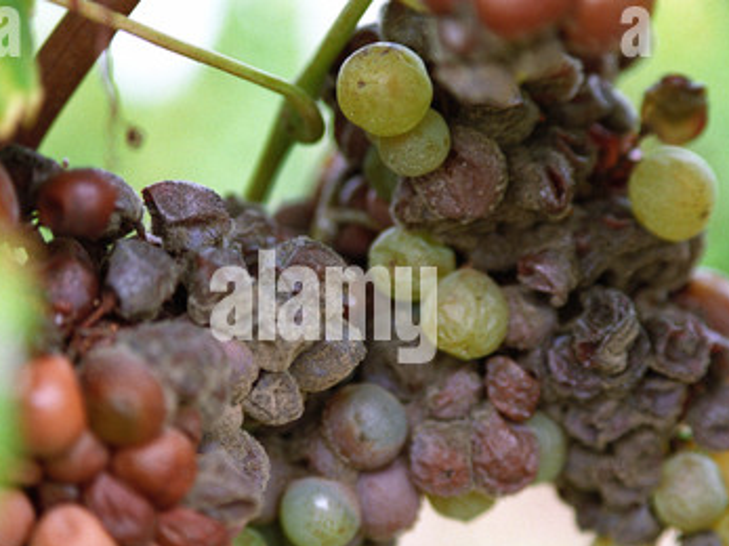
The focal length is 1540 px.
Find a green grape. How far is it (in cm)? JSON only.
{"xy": [383, 89], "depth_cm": 22.4}
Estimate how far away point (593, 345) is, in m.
0.243
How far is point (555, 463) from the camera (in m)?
0.258
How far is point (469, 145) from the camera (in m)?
0.234
